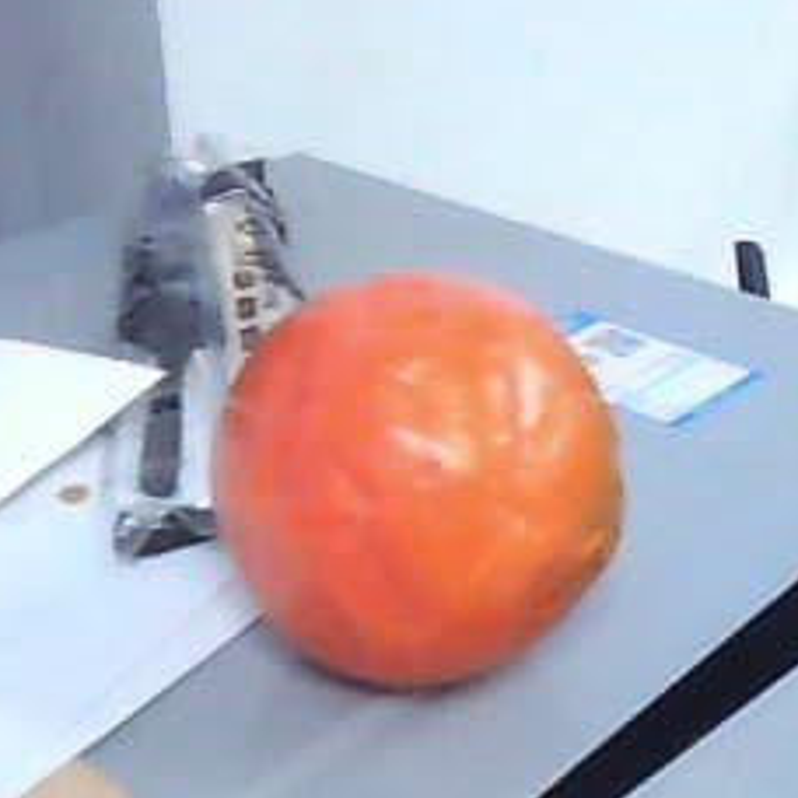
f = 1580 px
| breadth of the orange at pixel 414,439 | 7.5 cm. |
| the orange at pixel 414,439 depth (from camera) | 26.8 cm. |
